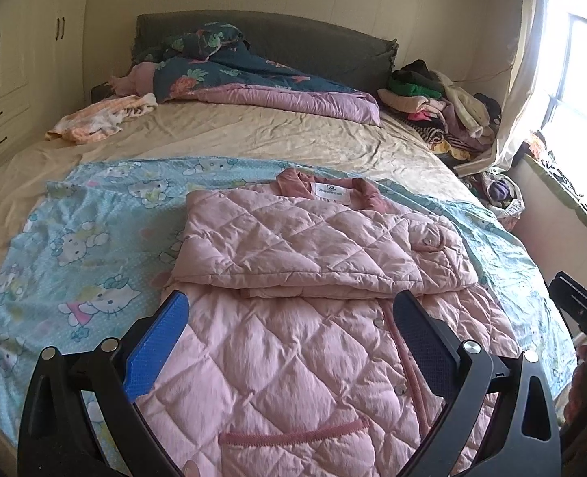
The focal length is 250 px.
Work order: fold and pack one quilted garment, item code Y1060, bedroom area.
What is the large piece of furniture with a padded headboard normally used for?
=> It is normally used for sleeping or resting on.
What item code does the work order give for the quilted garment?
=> The item code is Y1060.
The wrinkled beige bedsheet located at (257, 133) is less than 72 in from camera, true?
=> Yes
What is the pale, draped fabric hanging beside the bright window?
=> A curtain
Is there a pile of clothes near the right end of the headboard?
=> Yes, there is
